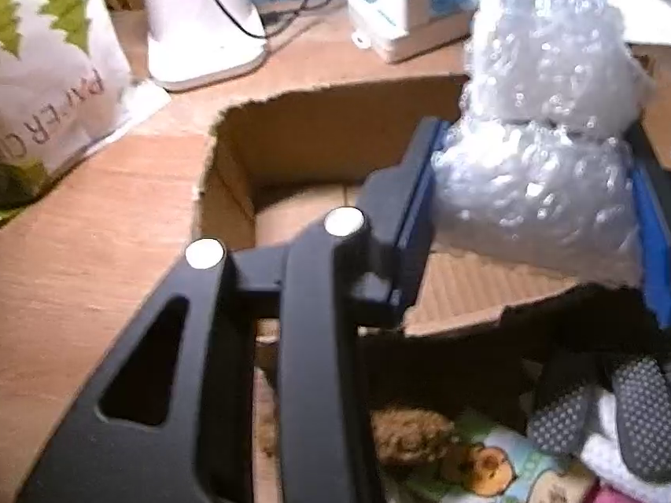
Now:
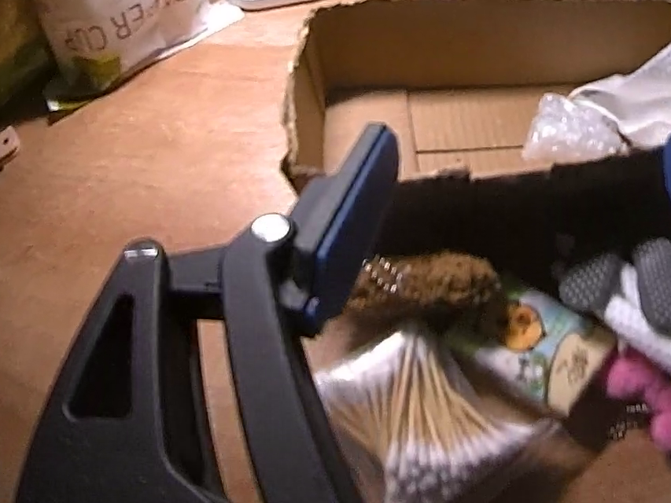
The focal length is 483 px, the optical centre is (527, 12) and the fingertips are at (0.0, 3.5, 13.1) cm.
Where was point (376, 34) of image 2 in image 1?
[299, 128]
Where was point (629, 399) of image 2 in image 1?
out of view
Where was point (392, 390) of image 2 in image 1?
out of view
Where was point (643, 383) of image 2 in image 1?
out of view
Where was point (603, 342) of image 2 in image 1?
[583, 477]
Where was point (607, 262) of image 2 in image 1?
[581, 398]
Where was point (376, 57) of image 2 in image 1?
[303, 153]
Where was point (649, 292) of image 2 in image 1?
[630, 436]
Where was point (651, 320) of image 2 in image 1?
[633, 469]
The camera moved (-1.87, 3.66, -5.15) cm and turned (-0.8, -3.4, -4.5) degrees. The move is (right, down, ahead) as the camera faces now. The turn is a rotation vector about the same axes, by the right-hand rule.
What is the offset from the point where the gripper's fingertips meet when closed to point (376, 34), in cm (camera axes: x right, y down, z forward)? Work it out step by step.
Same point in image 1: (299, 128)
Lens distortion: too large to triangulate
Depth ≈ 29.2 cm
Right of the camera ≈ -9.5 cm
Down from the camera ≈ 1.4 cm
From the fingertips = (right, down, depth) − fingertips = (-9.5, 1.4, 29.2) − (0.0, 3.5, 13.1) = (-9.5, -2.1, 16.1) cm
Between the fingers? no
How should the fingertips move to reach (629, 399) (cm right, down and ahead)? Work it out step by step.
Same point in image 1: out of view, so can't triangulate
Depth ≈ 15.8 cm
Right of the camera ≈ 4.5 cm
Down from the camera ≈ 17.1 cm
From the fingertips = (right, down, depth) − fingertips = (4.5, 17.1, 15.8) − (0.0, 3.5, 13.1) = (4.5, 13.6, 2.7) cm
Between the fingers? no
